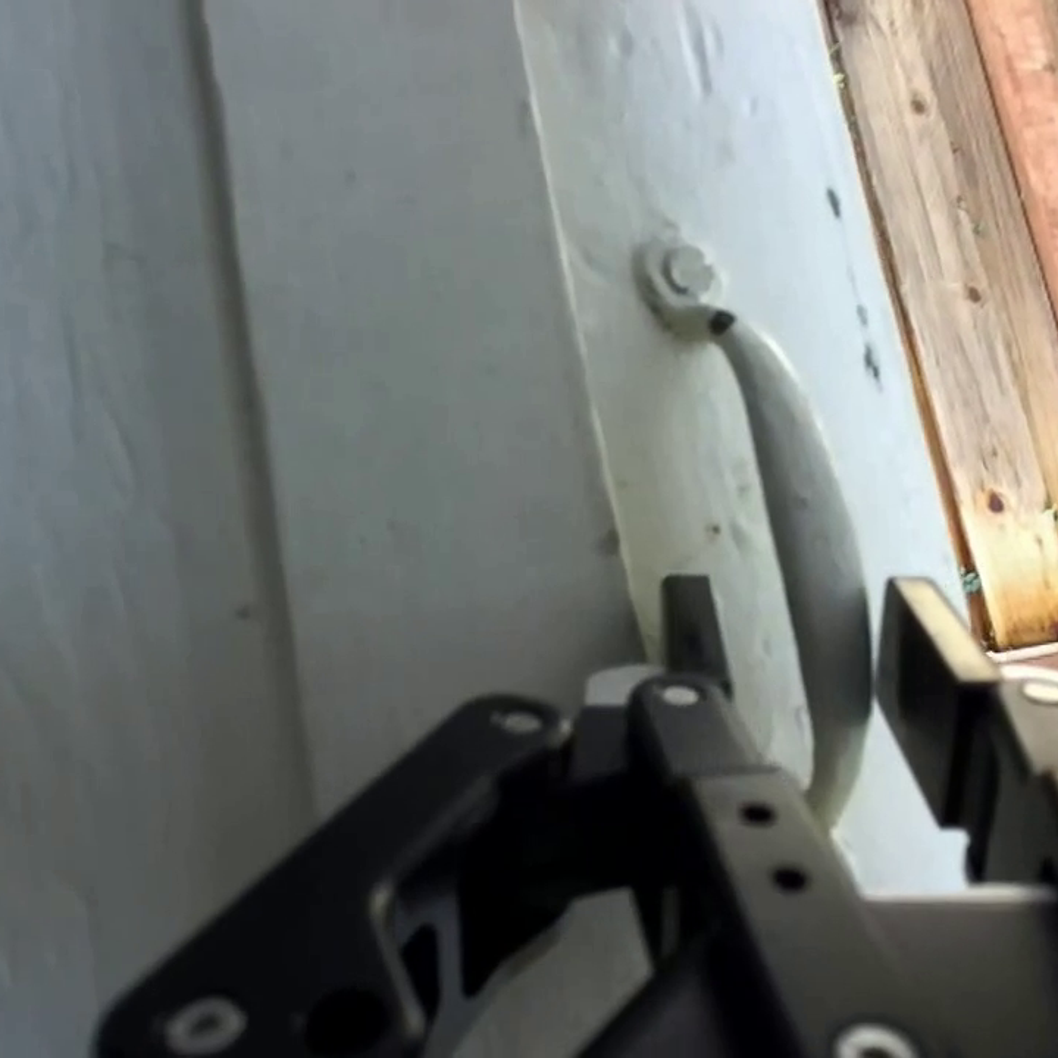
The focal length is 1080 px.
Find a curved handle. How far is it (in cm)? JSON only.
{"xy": [810, 519], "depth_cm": 17.1}
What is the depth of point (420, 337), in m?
0.158
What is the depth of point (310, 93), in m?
0.161
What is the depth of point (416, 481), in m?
0.154
